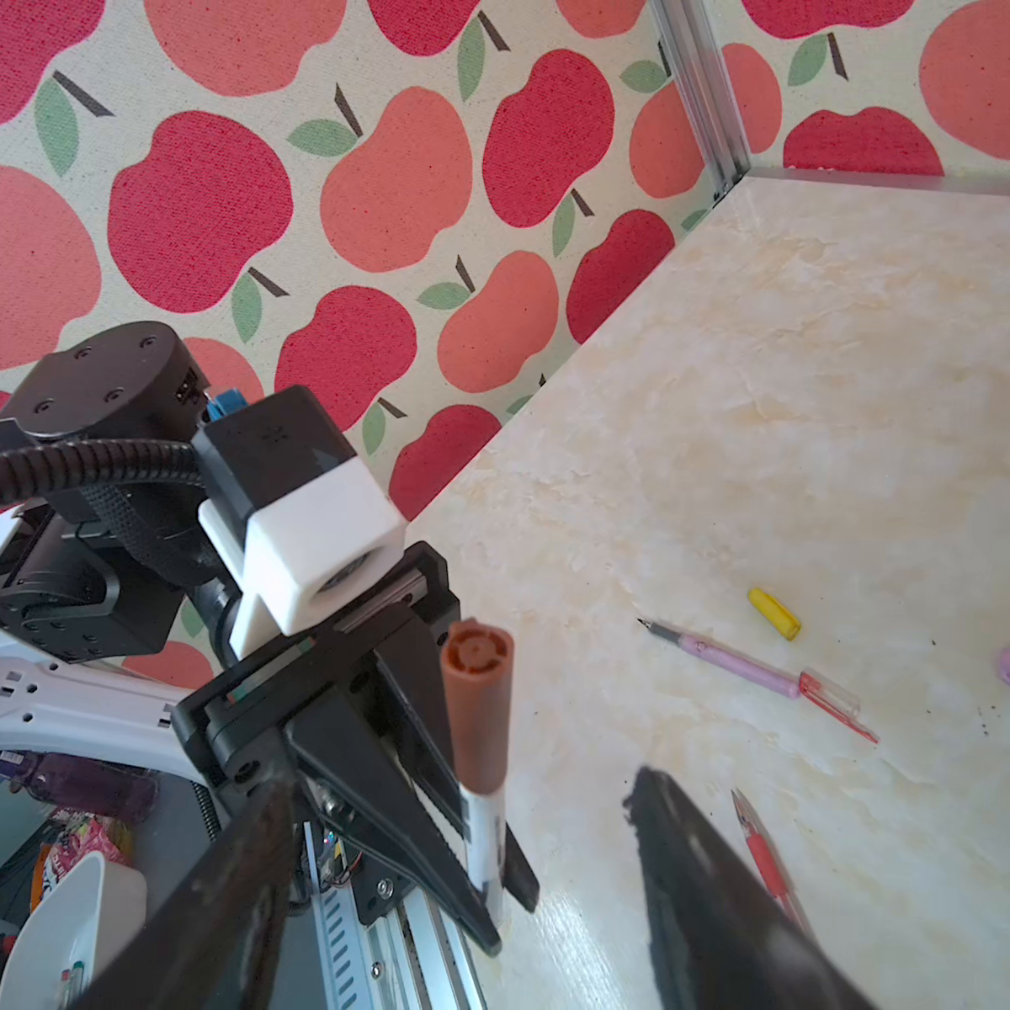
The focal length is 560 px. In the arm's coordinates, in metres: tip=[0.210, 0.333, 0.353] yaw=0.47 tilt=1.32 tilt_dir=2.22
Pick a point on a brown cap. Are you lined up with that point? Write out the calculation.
Brown cap: at (480, 650)
Where the gripper would land, going straight down: (836, 994)
Offset right in the picture ≈ 0.014 m, after correcting for the viewing angle (in raw pixels, the point is left of the landing spot)
Offset up in the picture ≈ 0.015 m
Picture right, in the arm's axes = (cos(yaw), sin(yaw)) = (cos(0.47), sin(0.47)) = (0.892, 0.453)
Picture up, in the arm's axes = (-sin(yaw), cos(yaw)) = (-0.453, 0.892)
Move = offset right * picture right + offset up * picture up = 0.014 * (0.892, 0.453) + 0.015 * (-0.453, 0.892) = (0.006, 0.020) m
Target = tip + move = (0.210, 0.333) + (0.006, 0.020) = (0.216, 0.353) m
Distance to move = sqrt(0.006^2 + 0.020^2) = 0.021 m
Lined up (within 0.02 m)? 0.021 >= 0.02, so no
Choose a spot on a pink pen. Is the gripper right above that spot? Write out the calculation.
Pink pen: at (704, 650)
Where the gripper would land, going straight down: (836, 994)
Offset right in the picture ≈ -0.007 m
Offset up in the picture ≈ 0.182 m
Picture right, in the arm's axes = (cos(yaw), sin(yaw)) = (cos(0.47), sin(0.47)) = (0.892, 0.453)
Picture up, in the arm's axes = (-sin(yaw), cos(yaw)) = (-0.453, 0.892)
Move = offset right * picture right + offset up * picture up = -0.007 * (0.892, 0.453) + 0.182 * (-0.453, 0.892) = (-0.089, 0.159) m
Target = tip + move = (0.210, 0.333) + (-0.089, 0.159) = (0.121, 0.492) m
Distance to move = sqrt((-0.089)^2 + 0.159^2) = 0.182 m
Lined up (within 0.02 m)? 0.182 >= 0.02, so no
